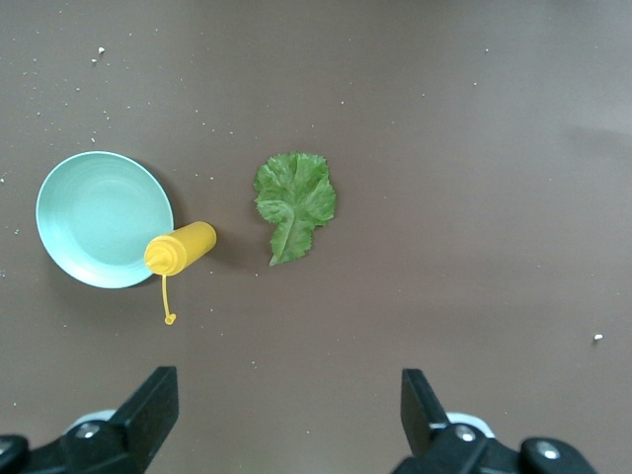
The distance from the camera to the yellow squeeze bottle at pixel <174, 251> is forty-two centimetres.
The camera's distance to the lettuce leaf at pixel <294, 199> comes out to fifty-five centimetres.
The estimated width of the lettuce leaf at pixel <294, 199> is eleven centimetres.
